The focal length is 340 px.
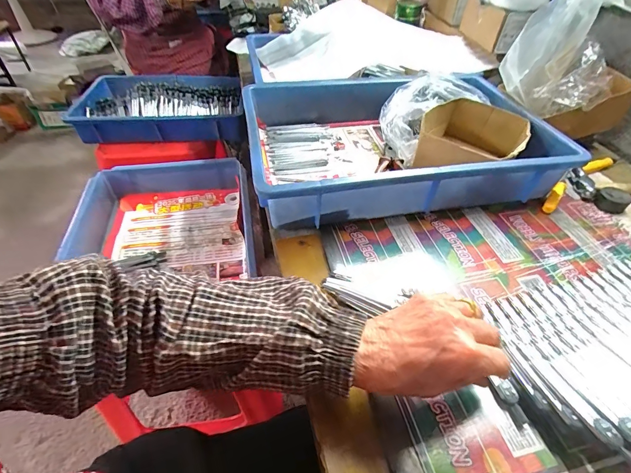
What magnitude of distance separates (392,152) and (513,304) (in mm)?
290

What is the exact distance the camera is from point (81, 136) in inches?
33.18

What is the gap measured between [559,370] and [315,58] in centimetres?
76.5

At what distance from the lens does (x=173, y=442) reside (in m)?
0.43

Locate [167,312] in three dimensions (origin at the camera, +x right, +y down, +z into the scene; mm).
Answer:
(-112, 58, 256)

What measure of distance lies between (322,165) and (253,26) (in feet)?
2.36

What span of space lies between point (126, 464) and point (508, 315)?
475 mm

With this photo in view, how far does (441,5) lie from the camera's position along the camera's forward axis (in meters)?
0.79

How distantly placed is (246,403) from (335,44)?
0.81 m

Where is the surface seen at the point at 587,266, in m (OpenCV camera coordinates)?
(0.328, 0.036, 0.405)

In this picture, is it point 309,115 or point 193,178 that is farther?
point 193,178

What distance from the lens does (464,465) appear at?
258 mm

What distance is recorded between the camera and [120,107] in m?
0.89

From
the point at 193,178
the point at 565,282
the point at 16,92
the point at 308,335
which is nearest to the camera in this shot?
the point at 308,335

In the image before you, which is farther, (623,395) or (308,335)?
(623,395)

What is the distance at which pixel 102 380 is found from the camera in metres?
0.25

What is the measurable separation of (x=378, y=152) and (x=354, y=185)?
0.20 metres

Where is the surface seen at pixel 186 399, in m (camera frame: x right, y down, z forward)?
(-0.343, 0.434, 0.893)

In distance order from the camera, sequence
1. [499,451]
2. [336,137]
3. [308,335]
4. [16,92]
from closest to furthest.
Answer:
[308,335] → [499,451] → [336,137] → [16,92]

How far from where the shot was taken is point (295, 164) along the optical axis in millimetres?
524

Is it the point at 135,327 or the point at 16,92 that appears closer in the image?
the point at 135,327

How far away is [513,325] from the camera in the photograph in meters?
0.33

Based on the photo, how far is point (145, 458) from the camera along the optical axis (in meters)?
0.42
